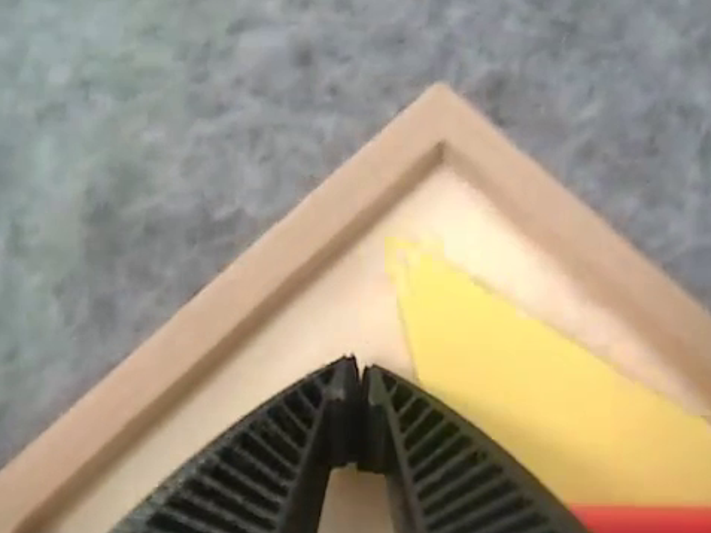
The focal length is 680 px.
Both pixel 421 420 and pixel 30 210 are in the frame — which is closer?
pixel 421 420

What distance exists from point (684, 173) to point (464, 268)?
0.053m

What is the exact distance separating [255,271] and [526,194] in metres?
0.056

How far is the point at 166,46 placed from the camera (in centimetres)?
15.5

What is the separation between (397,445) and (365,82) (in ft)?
0.274

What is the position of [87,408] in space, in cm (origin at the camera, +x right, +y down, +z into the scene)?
(-4.8, 2.6, 12.5)

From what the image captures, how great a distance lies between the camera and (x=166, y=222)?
0.467 feet

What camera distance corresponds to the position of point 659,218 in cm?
14.0

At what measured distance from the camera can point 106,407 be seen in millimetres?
125

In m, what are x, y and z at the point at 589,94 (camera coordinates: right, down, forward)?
(0.052, -0.038, 0.149)

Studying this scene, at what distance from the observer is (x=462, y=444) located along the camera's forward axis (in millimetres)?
102

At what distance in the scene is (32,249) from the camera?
0.142m

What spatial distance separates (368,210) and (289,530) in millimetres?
64

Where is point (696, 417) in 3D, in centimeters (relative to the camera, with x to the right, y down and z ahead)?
(6.4, 2.8, 12.4)

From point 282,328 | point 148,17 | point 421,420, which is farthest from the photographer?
point 148,17

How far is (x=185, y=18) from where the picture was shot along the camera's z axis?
0.157 m

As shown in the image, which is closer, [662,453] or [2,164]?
[662,453]

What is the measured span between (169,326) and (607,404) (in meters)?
0.083

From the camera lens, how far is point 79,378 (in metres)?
0.134

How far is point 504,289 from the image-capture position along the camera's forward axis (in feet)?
0.442

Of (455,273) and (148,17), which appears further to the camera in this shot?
(148,17)

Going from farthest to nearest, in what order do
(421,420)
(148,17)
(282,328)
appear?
(148,17) → (282,328) → (421,420)

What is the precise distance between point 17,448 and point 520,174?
0.110m
